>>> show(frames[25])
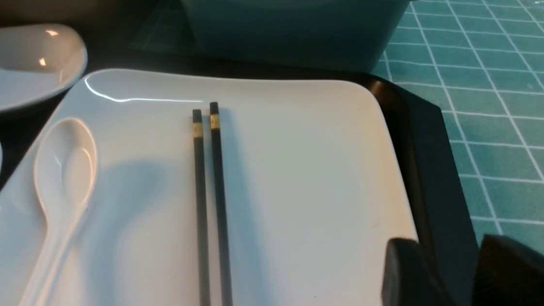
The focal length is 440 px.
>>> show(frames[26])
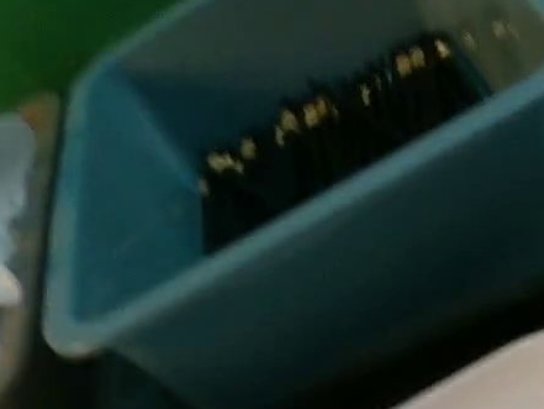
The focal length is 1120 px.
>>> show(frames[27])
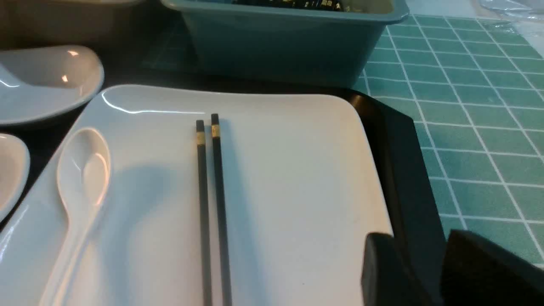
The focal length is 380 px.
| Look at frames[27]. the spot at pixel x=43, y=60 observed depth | 0.385 metres |
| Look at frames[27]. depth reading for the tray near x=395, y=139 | 0.306 metres |
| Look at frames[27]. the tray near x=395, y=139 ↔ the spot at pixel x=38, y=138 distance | 0.295 metres |
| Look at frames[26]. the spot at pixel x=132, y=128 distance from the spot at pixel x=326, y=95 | 0.103 metres |
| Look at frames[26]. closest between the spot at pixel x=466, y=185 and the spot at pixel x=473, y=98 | The spot at pixel x=466, y=185 |
